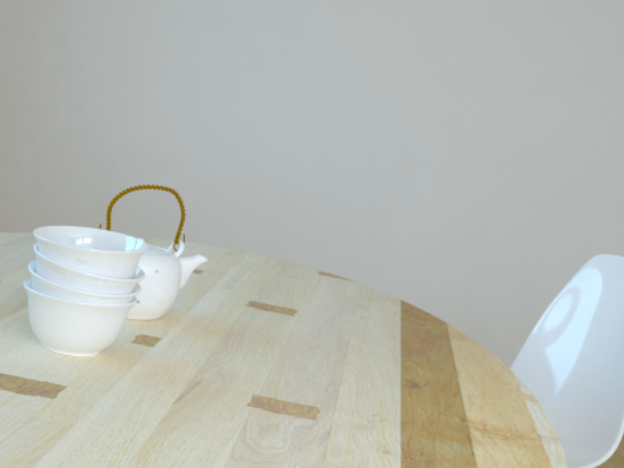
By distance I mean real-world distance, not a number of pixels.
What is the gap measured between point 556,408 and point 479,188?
2.42 m

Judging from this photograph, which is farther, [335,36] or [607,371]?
[335,36]

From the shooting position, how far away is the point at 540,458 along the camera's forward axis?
152cm

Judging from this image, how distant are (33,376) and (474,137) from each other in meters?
3.69

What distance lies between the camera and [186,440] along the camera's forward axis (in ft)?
4.37

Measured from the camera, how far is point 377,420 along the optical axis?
5.10ft

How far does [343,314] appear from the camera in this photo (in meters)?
2.25

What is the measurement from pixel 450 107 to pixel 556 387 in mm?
2451

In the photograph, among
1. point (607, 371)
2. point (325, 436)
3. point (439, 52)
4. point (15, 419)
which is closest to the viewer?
point (15, 419)

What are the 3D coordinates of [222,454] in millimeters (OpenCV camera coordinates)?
(-98, 244, 1309)

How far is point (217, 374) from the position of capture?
1642mm

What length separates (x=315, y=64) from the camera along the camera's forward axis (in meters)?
4.98

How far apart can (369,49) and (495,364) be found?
3.08 metres

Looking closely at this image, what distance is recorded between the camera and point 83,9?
5032 mm

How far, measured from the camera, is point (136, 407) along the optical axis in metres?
1.42

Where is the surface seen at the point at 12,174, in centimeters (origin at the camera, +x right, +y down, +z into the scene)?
(-127, -25, 513)

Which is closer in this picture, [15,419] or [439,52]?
[15,419]

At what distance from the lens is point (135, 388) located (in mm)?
1498

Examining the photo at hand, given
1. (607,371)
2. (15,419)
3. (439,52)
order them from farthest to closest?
(439,52) > (607,371) > (15,419)

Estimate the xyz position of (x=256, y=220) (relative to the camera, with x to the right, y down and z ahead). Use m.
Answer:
(-0.24, -0.06, 5.08)

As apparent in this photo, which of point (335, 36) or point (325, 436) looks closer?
point (325, 436)

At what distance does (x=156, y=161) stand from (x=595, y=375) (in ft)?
9.43

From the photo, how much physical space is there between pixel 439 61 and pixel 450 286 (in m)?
0.96
